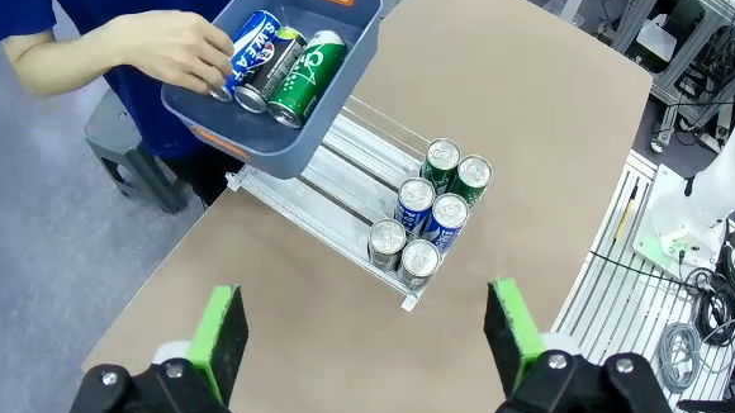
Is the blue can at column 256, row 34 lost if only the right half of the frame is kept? yes
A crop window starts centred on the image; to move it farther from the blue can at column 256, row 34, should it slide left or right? right
